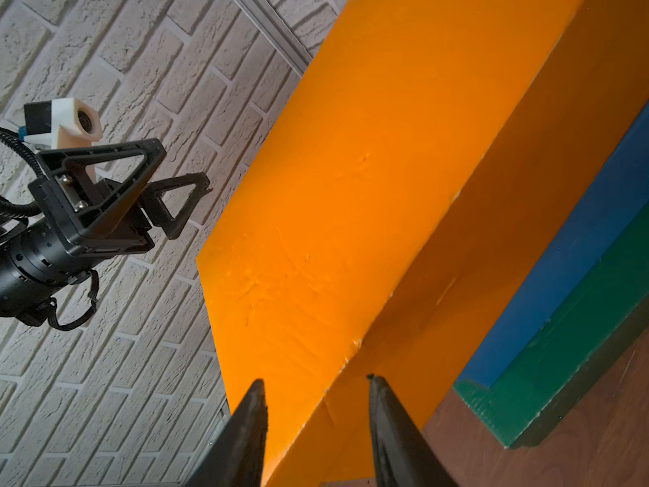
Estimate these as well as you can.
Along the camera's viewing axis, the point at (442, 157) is 124 mm out.
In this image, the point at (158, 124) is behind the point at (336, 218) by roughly 342 mm.
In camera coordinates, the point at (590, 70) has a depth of 120 mm.
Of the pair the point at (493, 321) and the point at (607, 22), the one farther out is the point at (493, 321).
